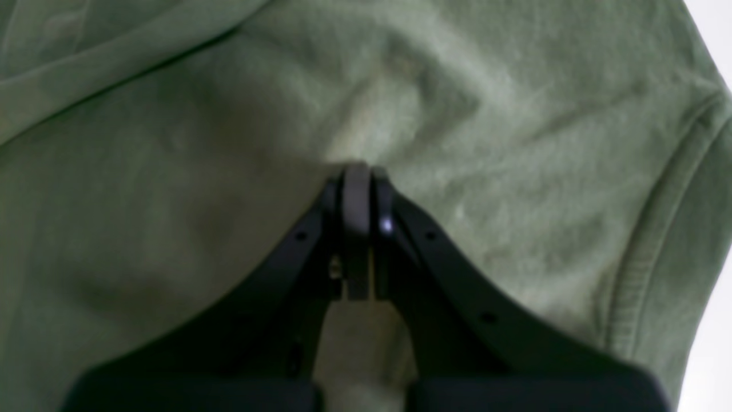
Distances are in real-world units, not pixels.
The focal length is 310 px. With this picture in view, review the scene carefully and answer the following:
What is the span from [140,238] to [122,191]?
23 millimetres

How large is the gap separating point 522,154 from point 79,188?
0.193m

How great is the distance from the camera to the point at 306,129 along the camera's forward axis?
134mm

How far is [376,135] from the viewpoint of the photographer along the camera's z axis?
0.132 metres

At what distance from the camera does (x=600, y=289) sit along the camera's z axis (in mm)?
118

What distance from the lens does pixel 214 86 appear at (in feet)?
0.451

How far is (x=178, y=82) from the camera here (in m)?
0.139

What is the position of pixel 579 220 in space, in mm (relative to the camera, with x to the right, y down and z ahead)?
(82, 5, 120)

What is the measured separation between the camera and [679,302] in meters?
0.114

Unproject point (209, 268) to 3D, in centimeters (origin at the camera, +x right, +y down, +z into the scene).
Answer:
(-6.8, 2.7, 13.5)

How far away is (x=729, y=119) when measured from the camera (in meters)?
0.117

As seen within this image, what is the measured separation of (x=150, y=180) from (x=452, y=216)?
0.132 meters

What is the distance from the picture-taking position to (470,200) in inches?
4.92

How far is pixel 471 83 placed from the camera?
0.129m

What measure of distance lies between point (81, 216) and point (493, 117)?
0.185 m

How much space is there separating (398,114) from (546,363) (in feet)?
0.345

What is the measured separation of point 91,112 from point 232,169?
0.072 meters

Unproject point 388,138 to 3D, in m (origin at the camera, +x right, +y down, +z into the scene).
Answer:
(0.009, -0.029, 0.131)
